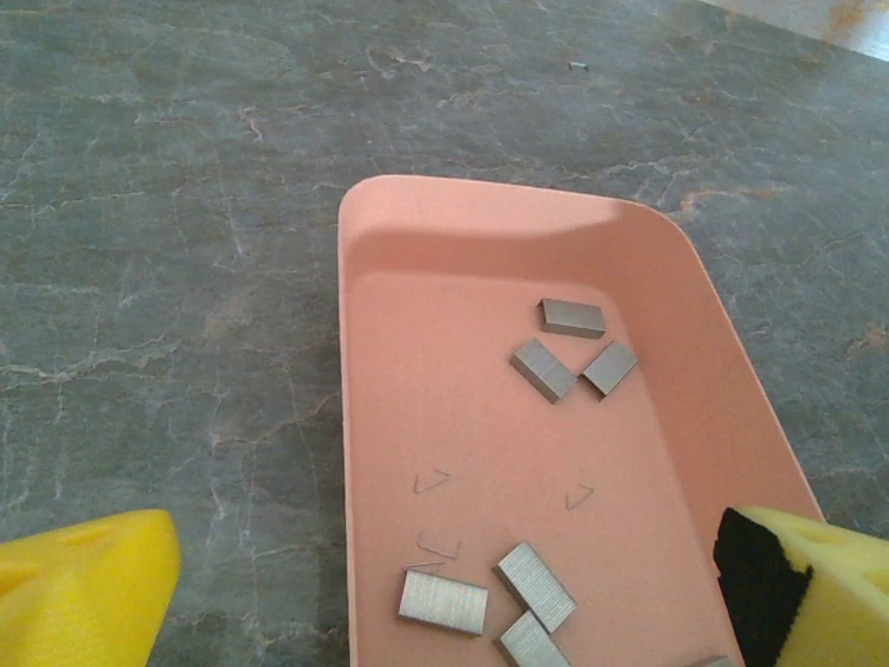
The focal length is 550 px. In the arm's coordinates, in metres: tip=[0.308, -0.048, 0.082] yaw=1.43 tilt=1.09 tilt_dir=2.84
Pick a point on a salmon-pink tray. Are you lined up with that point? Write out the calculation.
Salmon-pink tray: pixel (459, 417)
Spot straight below the gripper: (374, 603)
Error right in the image ≈ 0.025 m
Error up in the image ≈ 0.059 m
Image right, in the arm's axes = (cos(yaw), sin(yaw)) = (cos(1.43), sin(1.43)) = (0.140, 0.990)
Image up, in the arm's axes = (-sin(yaw), cos(yaw)) = (-0.990, 0.140)
Move = error right * image right + error up * image up = 0.025 * (0.140, 0.990) + 0.059 * (-0.990, 0.140) = (-0.055, 0.033) m
Goal = tip + move = (0.308, -0.048) + (-0.055, 0.033) = (0.253, -0.015) m
Length of the move = sqrt((-0.055)^2 + 0.033^2) = 0.064 m
Lined up (within 0.02 m)? 0.064 >= 0.02, so no
